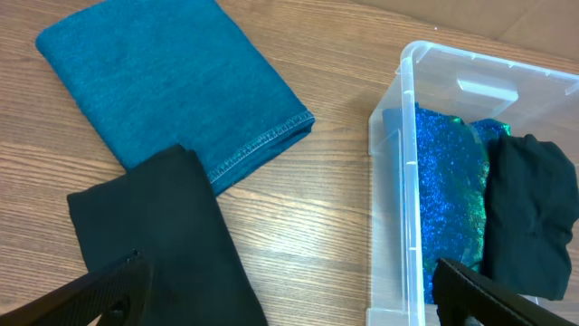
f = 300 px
The lateral shift required before the jaws line up with the teal cloth at (172,81) is 14.5 centimeters to the left.
The lateral shift required before the jaws line up with the container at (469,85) is 23.2 centimeters to the right.
The lateral shift required before the jaws line up with the black cloth at (149,213) is 13.6 centimeters to the left.
The black cloth at (149,213) lies ahead of the gripper tips, along the gripper axis, by 16.1 centimeters.
Projected onto the approach axis, the distance from the fingertips to the teal cloth at (172,81) comes to 29.3 centimeters.
Seen from the wrist camera, the teal cloth at (172,81) sits off the gripper axis vertically, at 0.4 centimeters up.
